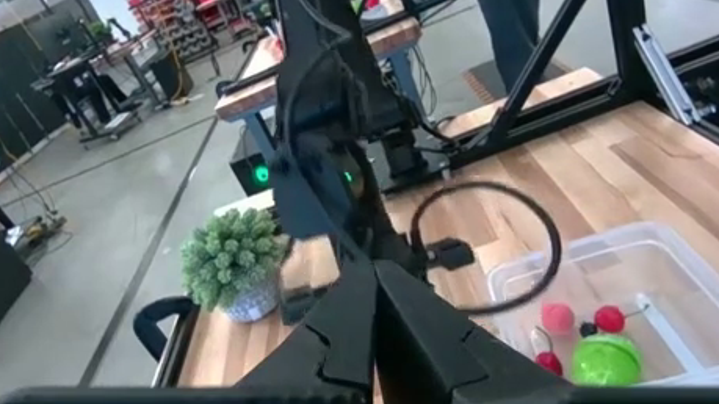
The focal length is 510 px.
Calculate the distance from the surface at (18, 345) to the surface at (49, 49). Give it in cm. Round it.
It comes to 337 centimeters.
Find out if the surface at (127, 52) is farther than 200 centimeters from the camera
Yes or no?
Yes.
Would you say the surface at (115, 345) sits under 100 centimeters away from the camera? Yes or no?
No.
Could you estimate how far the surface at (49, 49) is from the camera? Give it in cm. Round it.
That's 463 centimeters.
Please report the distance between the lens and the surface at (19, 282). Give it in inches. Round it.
Roughly 113 inches from the viewpoint.
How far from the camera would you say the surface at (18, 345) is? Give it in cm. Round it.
It's roughly 238 centimeters from the lens.
